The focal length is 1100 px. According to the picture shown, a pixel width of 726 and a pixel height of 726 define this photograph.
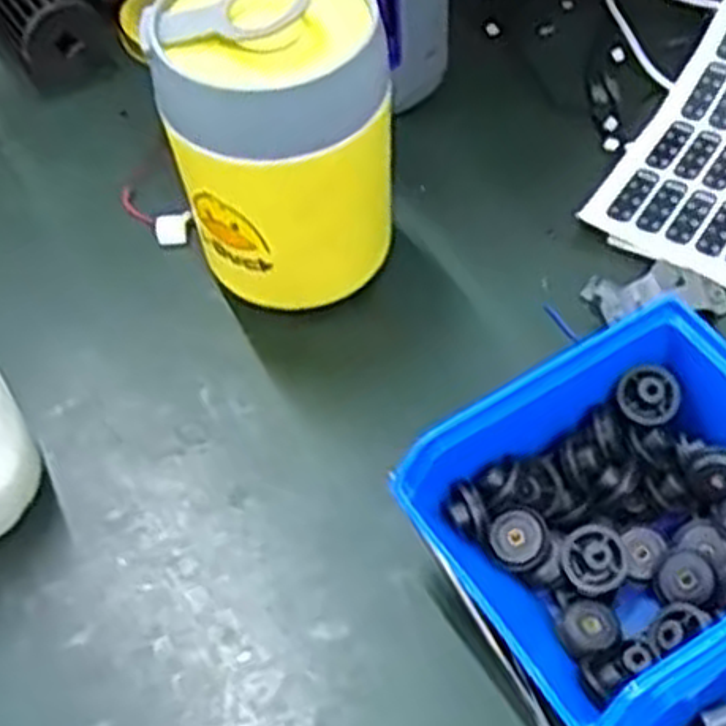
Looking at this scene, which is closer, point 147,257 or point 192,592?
point 192,592

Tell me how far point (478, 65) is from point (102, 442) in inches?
11.73

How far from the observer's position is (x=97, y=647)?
16.51 inches

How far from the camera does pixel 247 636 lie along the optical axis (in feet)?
1.363

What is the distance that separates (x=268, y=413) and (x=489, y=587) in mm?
137

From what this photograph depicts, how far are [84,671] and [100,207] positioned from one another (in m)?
0.252

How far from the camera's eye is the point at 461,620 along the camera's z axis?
16.24 inches

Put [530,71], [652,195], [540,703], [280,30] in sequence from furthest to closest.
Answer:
[530,71]
[652,195]
[280,30]
[540,703]

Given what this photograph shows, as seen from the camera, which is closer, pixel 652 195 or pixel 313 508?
pixel 313 508

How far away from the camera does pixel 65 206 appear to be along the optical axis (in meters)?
0.581

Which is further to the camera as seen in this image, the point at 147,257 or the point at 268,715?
the point at 147,257

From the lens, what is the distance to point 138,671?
0.412m

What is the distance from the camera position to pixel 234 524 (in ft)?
1.454

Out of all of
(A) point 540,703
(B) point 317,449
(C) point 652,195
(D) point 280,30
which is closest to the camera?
(A) point 540,703

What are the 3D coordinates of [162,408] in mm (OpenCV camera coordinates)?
(-87, 20, 485)

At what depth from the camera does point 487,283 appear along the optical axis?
51.6cm

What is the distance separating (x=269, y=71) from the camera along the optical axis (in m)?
0.427

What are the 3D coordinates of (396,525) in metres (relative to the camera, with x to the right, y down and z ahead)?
(0.014, 0.066, 0.441)

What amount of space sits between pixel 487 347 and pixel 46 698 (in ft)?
0.771

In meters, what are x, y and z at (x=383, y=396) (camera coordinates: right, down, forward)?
(0.010, 0.015, 0.493)

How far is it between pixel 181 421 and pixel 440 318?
0.130 m

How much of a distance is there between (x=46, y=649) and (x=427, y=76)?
0.347 meters

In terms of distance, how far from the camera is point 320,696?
1.317ft
